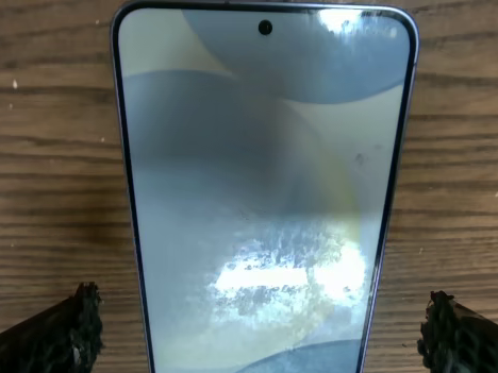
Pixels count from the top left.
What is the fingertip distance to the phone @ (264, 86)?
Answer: 6.1 centimeters
